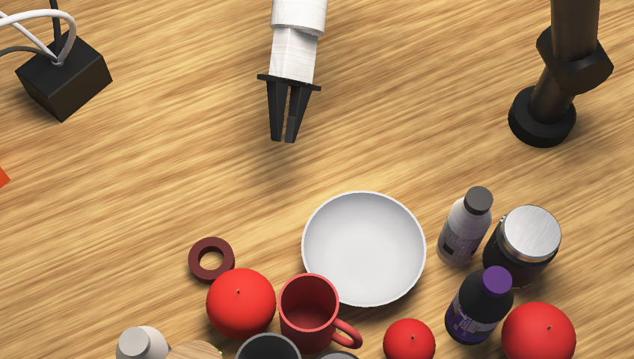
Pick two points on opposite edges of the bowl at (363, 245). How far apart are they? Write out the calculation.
Real span: about 15.1 cm
Edge pixels: (320, 206), (410, 288)
Apparent span = sqrt((410 - 320)^2 + (288 - 206)^2) = 122 px
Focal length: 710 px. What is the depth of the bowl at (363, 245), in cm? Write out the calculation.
Distance from the camera = focal length * real span / apparent span = 710 * 15.1 / 122 = 87.9 cm
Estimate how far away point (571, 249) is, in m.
0.909
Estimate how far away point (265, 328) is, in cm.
82.0
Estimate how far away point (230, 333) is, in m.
0.803
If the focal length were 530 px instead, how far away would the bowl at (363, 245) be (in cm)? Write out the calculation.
Distance from the camera = focal length * real span / apparent span = 530 * 15.1 / 122 = 65.6 cm
